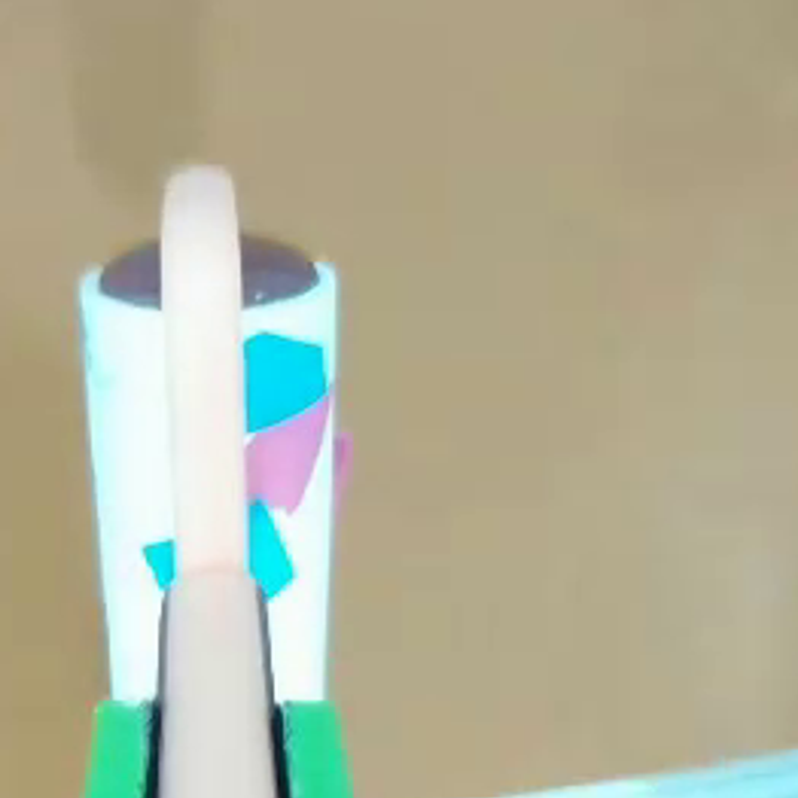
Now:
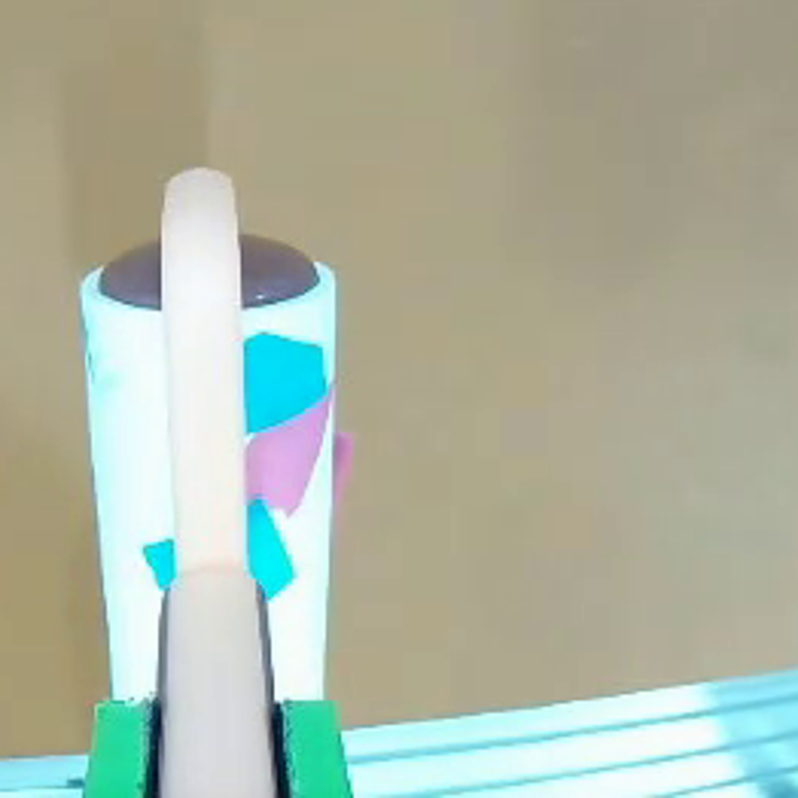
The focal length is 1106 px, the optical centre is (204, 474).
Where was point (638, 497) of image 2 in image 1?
[549, 629]
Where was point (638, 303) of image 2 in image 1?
[545, 468]
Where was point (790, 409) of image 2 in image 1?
[692, 548]
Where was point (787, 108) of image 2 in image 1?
[687, 289]
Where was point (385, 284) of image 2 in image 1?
hidden
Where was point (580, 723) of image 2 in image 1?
out of view
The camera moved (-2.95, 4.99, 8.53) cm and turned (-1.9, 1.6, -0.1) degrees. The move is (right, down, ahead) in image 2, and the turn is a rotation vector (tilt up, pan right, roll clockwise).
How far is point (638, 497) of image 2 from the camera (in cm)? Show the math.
Same point in image 1: (549, 629)
Lens distortion: too large to triangulate
Estimated depth ≈ 44.9 cm
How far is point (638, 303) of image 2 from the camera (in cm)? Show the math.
Same point in image 1: (545, 468)
Lens distortion: too large to triangulate
Estimated depth ≈ 41.7 cm
